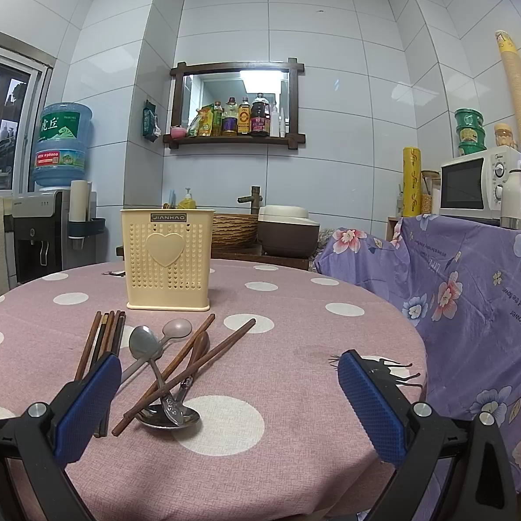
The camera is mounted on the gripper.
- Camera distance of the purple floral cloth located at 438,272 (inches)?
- 28.8 in
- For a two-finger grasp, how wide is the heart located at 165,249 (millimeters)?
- 52 mm
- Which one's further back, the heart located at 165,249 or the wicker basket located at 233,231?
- The wicker basket
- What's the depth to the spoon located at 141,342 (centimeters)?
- 27.6 cm
